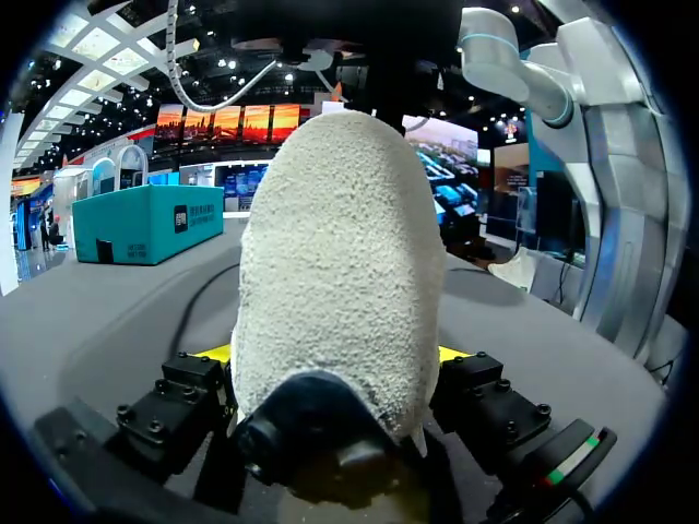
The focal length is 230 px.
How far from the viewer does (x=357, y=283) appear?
5.5 cm

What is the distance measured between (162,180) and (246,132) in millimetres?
2424

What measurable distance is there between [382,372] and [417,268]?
0.03 metres

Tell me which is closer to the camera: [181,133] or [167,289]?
[167,289]

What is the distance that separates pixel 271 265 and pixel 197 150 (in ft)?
19.71

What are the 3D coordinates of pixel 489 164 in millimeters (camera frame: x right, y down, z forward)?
(3385, -2230, 4179)

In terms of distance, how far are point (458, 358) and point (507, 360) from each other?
0.375 ft

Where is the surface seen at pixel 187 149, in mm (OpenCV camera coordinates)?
(-3728, -2706, 4157)

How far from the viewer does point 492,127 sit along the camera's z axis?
3861 mm

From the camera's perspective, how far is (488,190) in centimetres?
435.9

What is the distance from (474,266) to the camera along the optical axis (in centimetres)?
41.1

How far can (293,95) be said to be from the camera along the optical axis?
427.2 centimetres

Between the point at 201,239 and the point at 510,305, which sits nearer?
the point at 510,305

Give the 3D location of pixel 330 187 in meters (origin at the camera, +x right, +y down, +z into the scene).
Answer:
(-0.003, -0.019, 0.057)

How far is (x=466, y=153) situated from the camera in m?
2.41

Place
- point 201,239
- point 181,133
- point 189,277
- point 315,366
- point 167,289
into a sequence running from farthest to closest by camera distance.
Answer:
point 181,133
point 201,239
point 189,277
point 167,289
point 315,366

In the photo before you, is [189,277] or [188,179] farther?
[188,179]

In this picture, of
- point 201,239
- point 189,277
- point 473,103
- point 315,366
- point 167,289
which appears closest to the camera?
point 315,366

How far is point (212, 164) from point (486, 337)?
5769 mm

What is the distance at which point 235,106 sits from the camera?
13.515ft

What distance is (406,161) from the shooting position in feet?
0.21

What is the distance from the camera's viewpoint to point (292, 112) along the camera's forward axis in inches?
176.15

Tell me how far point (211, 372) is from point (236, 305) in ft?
0.55
